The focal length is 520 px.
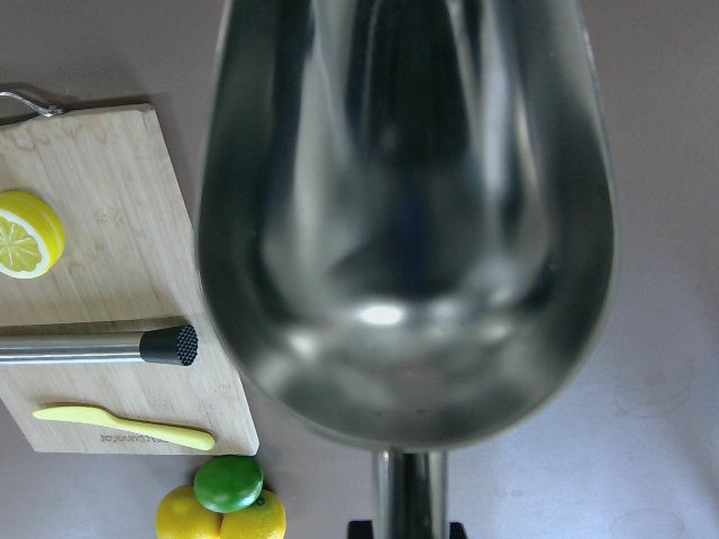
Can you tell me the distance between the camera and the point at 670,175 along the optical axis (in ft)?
1.078

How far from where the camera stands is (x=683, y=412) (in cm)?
43.0

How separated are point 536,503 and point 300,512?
245 mm

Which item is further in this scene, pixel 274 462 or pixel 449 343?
pixel 274 462

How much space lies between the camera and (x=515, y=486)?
0.501 metres

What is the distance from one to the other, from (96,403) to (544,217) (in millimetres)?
479

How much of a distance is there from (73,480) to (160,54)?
1.604 feet

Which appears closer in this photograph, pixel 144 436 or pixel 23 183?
pixel 23 183

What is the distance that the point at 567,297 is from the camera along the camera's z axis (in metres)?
0.111

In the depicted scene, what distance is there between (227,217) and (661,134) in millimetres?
302

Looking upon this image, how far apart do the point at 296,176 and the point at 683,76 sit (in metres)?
0.285

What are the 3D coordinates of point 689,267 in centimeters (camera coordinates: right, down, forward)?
(22.8, 0.0, 36.0)

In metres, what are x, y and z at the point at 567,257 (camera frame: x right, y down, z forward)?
(0.045, -0.002, 0.112)

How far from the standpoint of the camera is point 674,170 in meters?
0.326

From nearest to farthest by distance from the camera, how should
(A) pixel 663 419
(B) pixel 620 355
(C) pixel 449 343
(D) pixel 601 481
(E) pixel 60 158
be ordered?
(C) pixel 449 343 < (E) pixel 60 158 < (B) pixel 620 355 < (A) pixel 663 419 < (D) pixel 601 481

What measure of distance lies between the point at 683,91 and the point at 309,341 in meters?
0.302

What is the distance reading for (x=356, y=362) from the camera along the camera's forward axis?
105mm

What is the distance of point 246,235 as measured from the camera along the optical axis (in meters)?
0.112

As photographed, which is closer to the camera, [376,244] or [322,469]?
[376,244]

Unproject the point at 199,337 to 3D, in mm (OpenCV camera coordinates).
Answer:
(-130, 56, 420)

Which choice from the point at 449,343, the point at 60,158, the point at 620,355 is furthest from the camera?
the point at 620,355

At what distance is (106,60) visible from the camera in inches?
12.94

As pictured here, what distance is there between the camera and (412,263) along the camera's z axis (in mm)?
115
